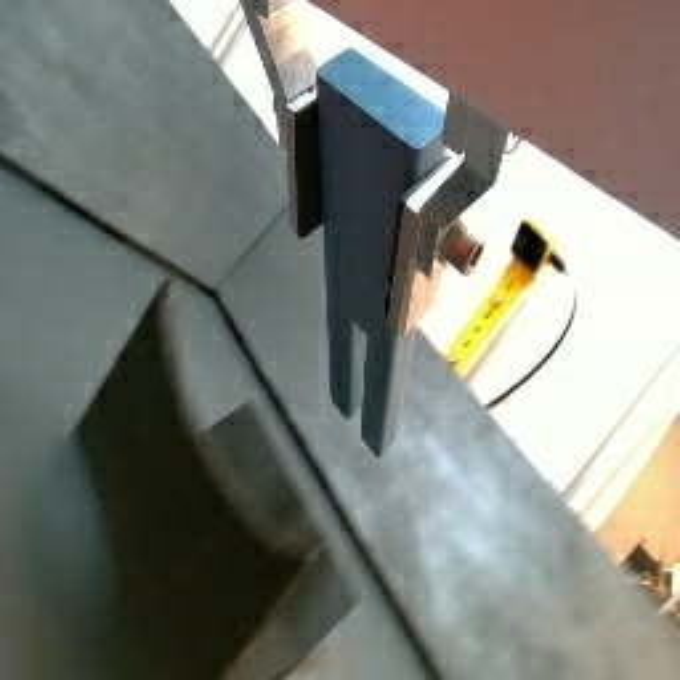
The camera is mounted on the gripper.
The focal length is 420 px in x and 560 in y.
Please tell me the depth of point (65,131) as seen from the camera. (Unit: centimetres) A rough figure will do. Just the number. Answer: 34
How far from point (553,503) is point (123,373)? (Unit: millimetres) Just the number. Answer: 396
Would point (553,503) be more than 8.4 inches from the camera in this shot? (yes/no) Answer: Yes.
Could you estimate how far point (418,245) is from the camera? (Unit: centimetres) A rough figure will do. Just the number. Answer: 11
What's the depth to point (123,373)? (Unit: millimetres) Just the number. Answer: 194
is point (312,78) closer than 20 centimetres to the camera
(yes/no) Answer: Yes.
